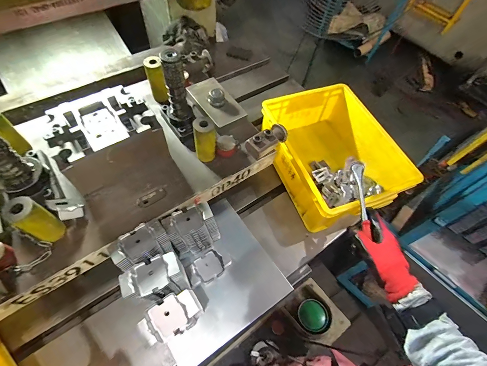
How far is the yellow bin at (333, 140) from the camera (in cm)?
66.6
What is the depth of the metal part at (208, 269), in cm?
54.8
